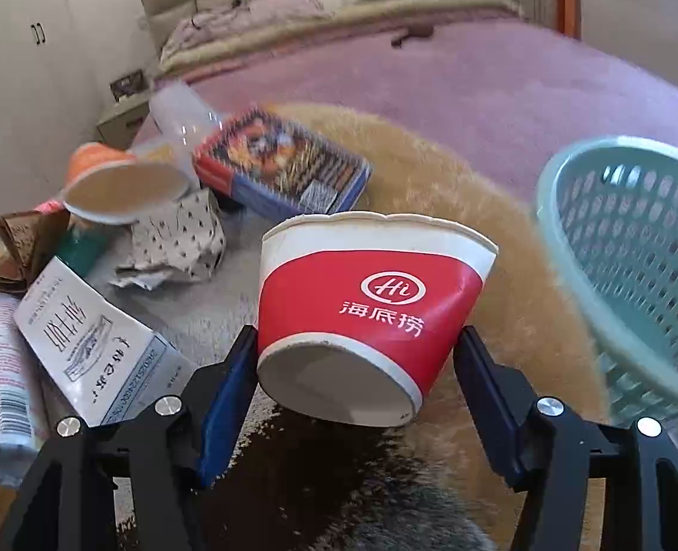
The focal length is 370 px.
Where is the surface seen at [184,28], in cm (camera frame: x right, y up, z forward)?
(-71.1, 107.0, 124.5)

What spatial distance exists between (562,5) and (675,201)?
2178 millimetres

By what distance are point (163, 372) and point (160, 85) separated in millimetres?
1525

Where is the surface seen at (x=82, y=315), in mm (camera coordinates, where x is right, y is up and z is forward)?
(-136, -24, 159)

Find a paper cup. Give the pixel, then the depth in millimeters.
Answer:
[125, 193], 230 millimeters

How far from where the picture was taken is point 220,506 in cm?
12.3

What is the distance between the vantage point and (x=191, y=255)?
8.02 inches

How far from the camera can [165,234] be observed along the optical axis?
22.4 cm

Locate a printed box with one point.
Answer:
(285, 163)

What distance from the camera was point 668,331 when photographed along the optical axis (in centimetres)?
29.3

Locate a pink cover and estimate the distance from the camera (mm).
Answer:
(480, 80), 789 mm

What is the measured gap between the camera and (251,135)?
20.0 cm

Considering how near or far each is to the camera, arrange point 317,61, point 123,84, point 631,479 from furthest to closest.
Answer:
point 123,84, point 317,61, point 631,479

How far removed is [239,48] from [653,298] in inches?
59.73

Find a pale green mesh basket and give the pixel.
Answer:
(676, 276)

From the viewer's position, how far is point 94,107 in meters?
1.695

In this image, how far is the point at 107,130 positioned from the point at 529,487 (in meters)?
2.273

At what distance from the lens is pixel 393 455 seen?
129 mm

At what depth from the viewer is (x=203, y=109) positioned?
0.245 m

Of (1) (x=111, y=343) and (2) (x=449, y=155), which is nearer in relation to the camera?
(1) (x=111, y=343)

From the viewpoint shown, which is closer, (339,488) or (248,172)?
(339,488)
